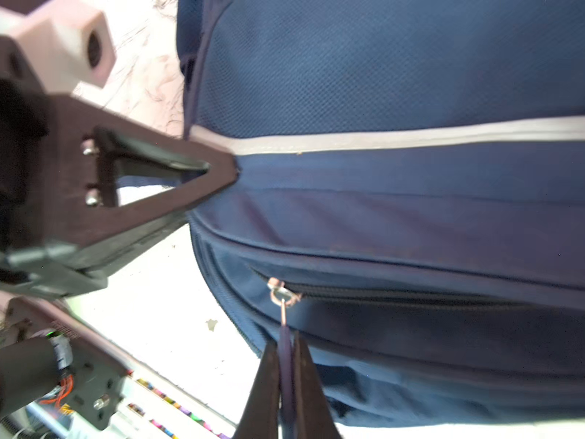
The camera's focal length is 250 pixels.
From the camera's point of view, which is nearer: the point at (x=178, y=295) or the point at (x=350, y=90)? the point at (x=350, y=90)
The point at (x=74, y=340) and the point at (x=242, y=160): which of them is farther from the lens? the point at (x=74, y=340)
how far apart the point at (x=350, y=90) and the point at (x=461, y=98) 4.2 centimetres
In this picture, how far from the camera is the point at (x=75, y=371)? 28.1 centimetres
